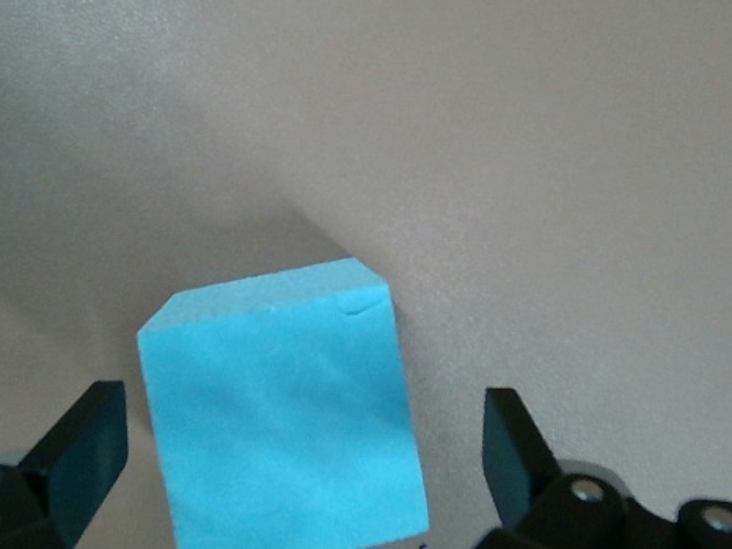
<question>What distance separates the light blue block located at (x=285, y=408) from the camera? Round it. Reply in plain English.</question>
<answer>0.14 m, roughly.</answer>
<question>To aim at the light blue block located at (x=285, y=408), must I shift up or down in what my camera sees? Reply in plain English.</question>
<answer>Up, in its own frame.</answer>
